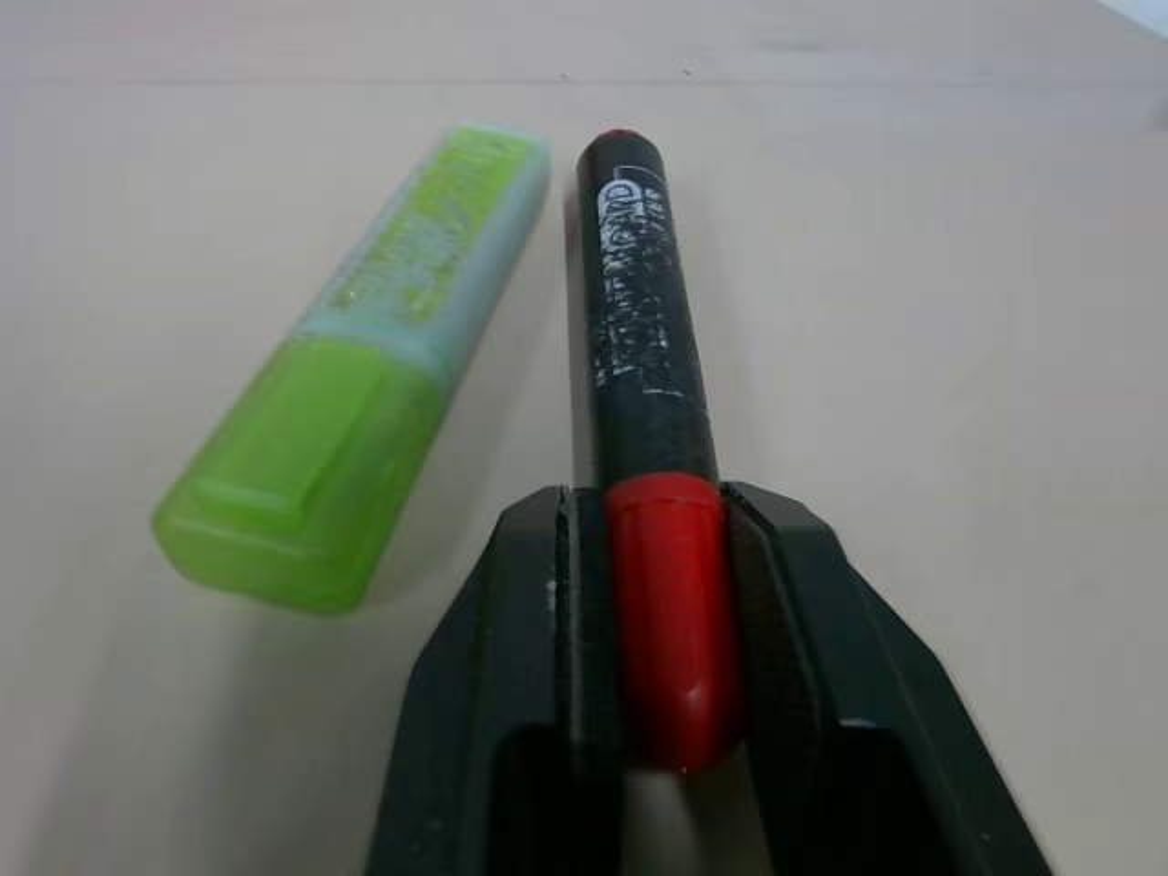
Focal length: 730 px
What's the minimum gripper opening that fits around the red marker at pixel (643, 349)? Tell me briefly. -> About 0.015 meters, judging by the image.
What distance separates the light-green highlighter at pixel (367, 429) from the camera? Tell me briefly. -> 0.096 meters, roughly.
Between the light-green highlighter at pixel (367, 429) and the red marker at pixel (643, 349), how far is it? Tell me briefly. -> approx 0.041 meters
For this image, determine the depth of the red marker at pixel (643, 349). Tell me briefly. -> Somewhere near 0.107 meters.
